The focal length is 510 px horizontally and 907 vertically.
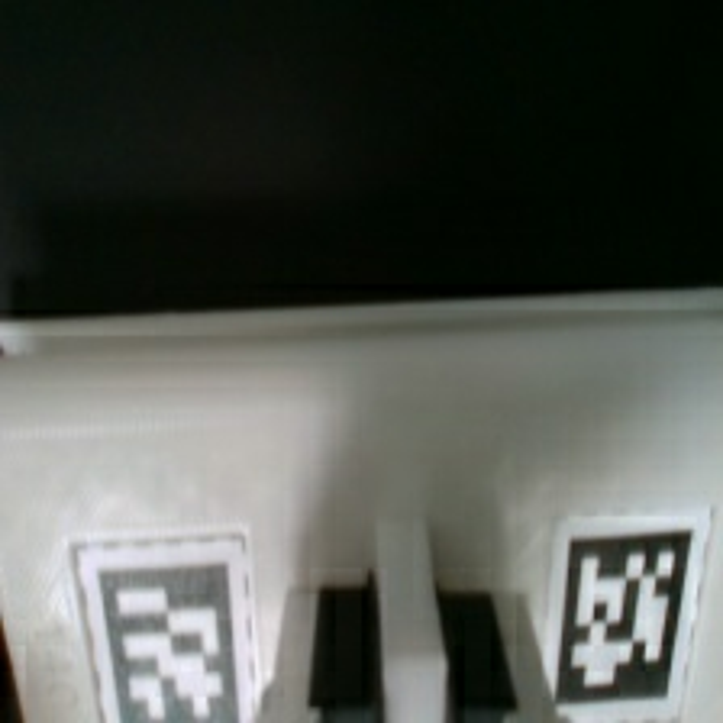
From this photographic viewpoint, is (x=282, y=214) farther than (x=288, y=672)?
Yes

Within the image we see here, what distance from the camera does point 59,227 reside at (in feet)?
0.321

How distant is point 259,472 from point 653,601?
64 millimetres

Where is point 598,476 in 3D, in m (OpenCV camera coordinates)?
(0.035, 0.010, 0.078)

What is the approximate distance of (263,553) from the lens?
78mm

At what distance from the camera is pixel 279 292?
102 mm

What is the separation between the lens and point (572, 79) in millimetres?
96

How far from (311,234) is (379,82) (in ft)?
0.068

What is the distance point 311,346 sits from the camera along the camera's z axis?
0.073 meters

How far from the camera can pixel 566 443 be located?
76mm

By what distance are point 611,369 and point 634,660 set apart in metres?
0.030

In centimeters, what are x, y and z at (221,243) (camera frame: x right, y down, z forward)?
(-2.8, -1.2, 10.0)

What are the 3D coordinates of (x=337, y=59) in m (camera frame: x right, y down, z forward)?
(-0.005, -0.031, 0.093)

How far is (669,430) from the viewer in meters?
0.077

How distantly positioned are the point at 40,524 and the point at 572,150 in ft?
0.322

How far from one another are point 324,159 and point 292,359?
0.033 meters

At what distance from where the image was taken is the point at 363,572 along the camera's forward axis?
8.0cm

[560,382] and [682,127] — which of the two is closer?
[560,382]

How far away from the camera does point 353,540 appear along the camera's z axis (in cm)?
7.9

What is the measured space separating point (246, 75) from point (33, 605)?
60 millimetres
